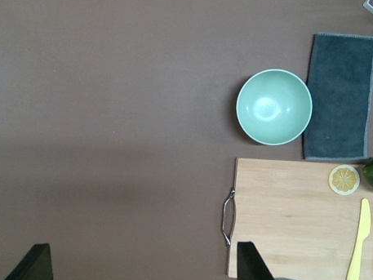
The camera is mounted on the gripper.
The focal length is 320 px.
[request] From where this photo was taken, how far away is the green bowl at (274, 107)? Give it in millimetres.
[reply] around 604 millimetres
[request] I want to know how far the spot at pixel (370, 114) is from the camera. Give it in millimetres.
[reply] around 624 millimetres
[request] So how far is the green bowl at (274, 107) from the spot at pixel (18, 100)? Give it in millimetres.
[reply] around 492 millimetres
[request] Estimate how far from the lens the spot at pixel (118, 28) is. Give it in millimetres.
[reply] around 587 millimetres
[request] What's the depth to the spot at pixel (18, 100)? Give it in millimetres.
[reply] around 590 millimetres
